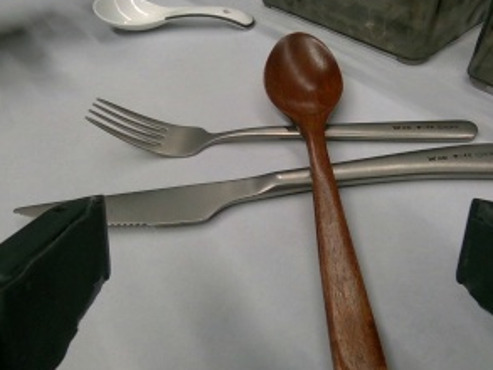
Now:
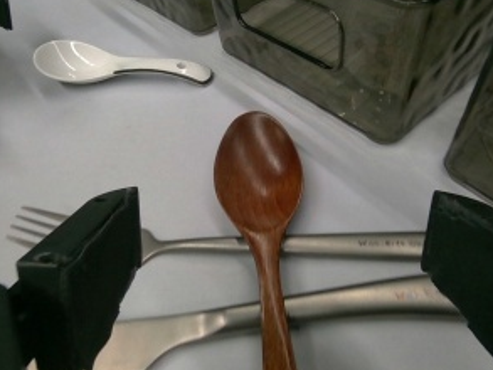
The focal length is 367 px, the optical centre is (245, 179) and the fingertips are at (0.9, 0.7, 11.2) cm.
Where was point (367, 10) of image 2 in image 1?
out of view
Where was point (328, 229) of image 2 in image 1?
[366, 120]
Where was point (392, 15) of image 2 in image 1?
out of view
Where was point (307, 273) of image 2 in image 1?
[347, 151]
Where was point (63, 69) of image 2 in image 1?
[119, 18]
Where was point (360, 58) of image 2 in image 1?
out of view
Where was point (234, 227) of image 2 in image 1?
[282, 119]
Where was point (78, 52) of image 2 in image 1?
[133, 2]
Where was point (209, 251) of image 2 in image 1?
[258, 139]
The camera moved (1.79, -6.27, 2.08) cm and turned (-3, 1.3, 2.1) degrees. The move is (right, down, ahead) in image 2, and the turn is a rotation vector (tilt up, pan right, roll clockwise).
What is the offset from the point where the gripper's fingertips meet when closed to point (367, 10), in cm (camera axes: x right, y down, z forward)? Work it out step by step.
In image 1: out of view, so can't triangulate
Depth by eye ≈ 14.4 cm
Right of the camera = (x - centre x) * depth / focal length = (367 - 245) * 14.4 / 367 = 4.8 cm
Down from the camera = (y - centre y) * depth / focal length = (10 - 179) * 14.4 / 367 = -6.6 cm
From the fingertips = (right, down, depth) - fingertips = (4.8, -6.6, 14.4) - (0.9, 0.7, 11.2) = (3.9, -7.3, 3.2) cm
If I closed now, would that point be between the fingertips? no
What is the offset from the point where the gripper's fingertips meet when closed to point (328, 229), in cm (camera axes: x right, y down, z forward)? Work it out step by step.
In image 1: (366, 120)
Lens distortion: small
Corrected for the turn = (366, 120) rotated by (3, -1.3, -2.1) degrees = (355, 96)
Shift in y = 96 - 229 = -133 px
Pixels from centre = 96 - 179 = -83 px
Depth = (focal length * move down - pixels from centre * move ahead) / shift = (367 * (-6.27) - (-83) * 2.08) / (-133) = (-2301.09 - (-172.64)) / (-133) = -2128.45 / (-133) = 16.0 cm
Right of the camera = (x - centre x) * depth / focal length = (328 - 245) * 16.0 / 367 = 3.6 cm
Down from the camera = (y - centre y) * depth / focal length = (229 - 179) * 16.0 / 367 = 2.2 cm
From the fingertips = (right, down, depth) - fingertips = (3.6, 2.2, 16.0) - (0.9, 0.7, 11.2) = (2.7, 1.5, 4.8) cm
If I closed now, would that point be between the fingertips? no
